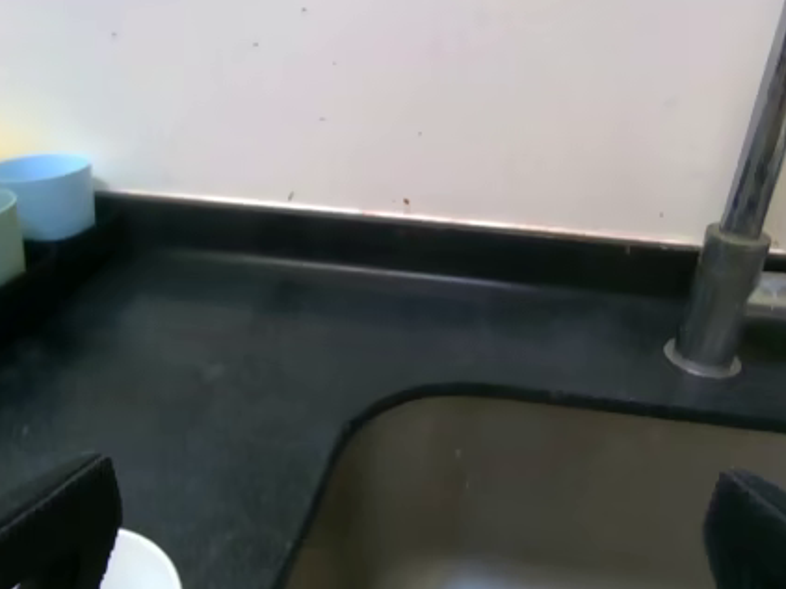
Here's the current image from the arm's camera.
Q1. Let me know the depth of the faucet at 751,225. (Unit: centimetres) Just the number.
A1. 36.8

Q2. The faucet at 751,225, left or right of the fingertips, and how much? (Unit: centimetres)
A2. 19.7 right

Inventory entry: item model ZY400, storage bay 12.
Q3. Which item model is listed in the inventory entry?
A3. The item model listed is ZY400.

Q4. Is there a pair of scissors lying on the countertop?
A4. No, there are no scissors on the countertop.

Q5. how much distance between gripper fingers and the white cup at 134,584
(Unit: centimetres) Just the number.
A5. 22.0

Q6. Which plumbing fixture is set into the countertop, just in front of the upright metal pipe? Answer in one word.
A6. Sink

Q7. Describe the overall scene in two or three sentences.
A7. A dark countertop with a recessed basin runs along a pale, speckled wall, and an upright metal pipe stands at the right. Two pastel cup-like containers sit at the left edge, and part of a round white object shows at the lower left. Dark gripper fingers reach in from both lower corners.

